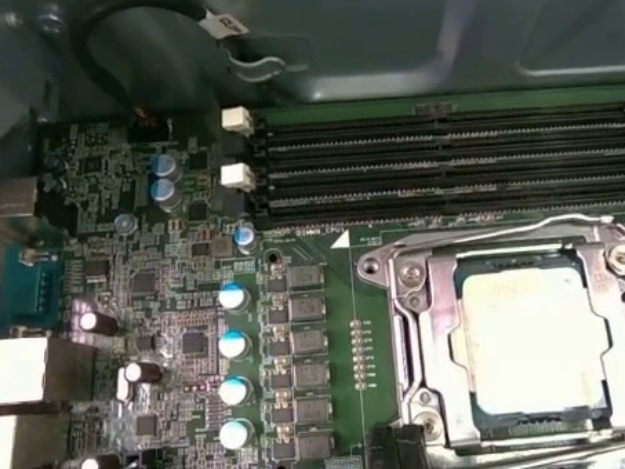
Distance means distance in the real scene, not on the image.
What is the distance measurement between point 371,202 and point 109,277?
0.092m

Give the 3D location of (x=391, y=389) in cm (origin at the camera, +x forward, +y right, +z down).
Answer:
(17.1, 2.5, 4.9)

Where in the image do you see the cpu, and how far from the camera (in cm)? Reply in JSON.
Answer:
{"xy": [530, 338], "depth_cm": 16.4}

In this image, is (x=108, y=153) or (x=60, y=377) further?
(x=108, y=153)

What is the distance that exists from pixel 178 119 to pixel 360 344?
4.14 inches

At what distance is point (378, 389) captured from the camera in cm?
17.1

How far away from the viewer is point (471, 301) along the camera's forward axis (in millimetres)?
170

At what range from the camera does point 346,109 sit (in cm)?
20.0

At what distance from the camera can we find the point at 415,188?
18.8cm

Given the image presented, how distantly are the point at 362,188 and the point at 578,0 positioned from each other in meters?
0.089

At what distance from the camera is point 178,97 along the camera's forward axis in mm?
197

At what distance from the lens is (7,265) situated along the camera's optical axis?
18.1cm

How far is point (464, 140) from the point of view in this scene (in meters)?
0.190

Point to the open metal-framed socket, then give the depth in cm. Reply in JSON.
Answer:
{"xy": [409, 312], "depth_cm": 17.3}

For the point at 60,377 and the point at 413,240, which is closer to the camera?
the point at 60,377

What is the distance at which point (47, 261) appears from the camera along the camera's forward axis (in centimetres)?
19.0

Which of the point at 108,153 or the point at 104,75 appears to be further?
the point at 108,153

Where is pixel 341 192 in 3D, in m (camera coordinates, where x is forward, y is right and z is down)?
(0.190, 0.010, -0.015)

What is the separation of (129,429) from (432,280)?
0.106 m
